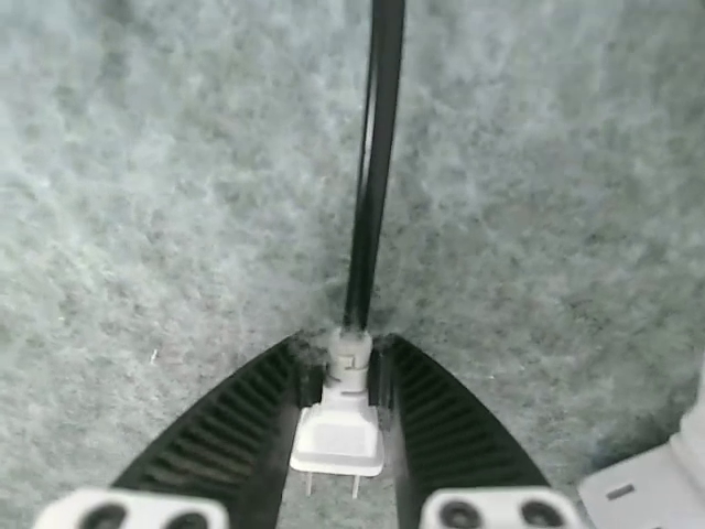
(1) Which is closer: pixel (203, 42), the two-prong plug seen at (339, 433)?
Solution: Pixel (203, 42)
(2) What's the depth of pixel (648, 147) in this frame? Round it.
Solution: Approximately 0.10 metres
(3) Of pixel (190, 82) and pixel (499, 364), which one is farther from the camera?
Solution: Pixel (499, 364)
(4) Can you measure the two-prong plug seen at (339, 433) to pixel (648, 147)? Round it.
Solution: Approximately 0.09 metres
